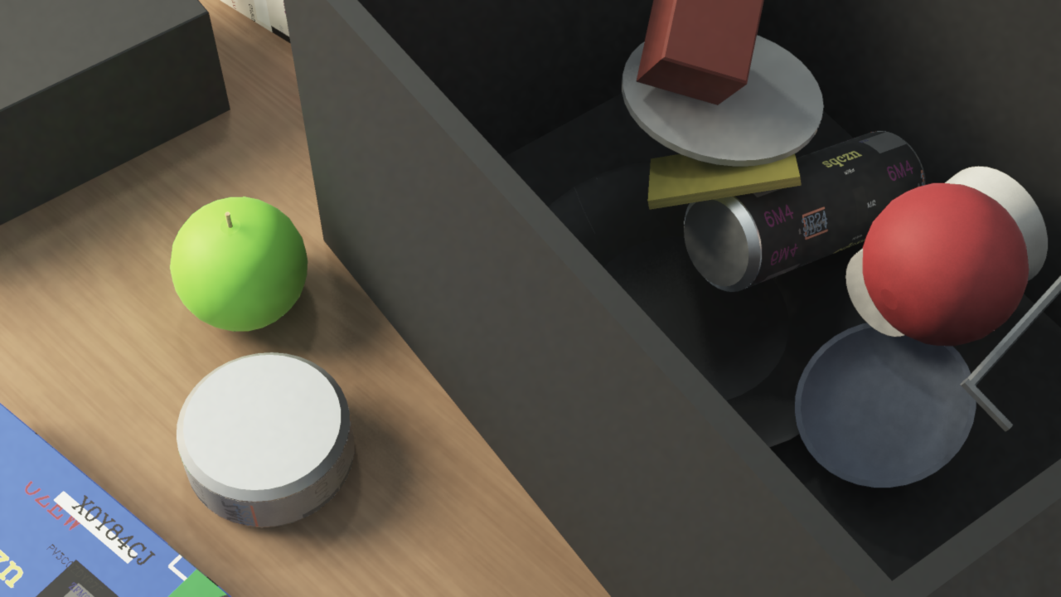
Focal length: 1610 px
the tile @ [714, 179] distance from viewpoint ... 31.2 inches.
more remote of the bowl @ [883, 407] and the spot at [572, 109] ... The spot at [572, 109].
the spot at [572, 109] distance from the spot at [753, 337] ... 7.1 inches.
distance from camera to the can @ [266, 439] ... 30.9 inches.
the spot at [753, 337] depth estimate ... 33.6 inches.
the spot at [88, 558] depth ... 29.3 inches.
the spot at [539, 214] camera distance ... 24.8 inches.
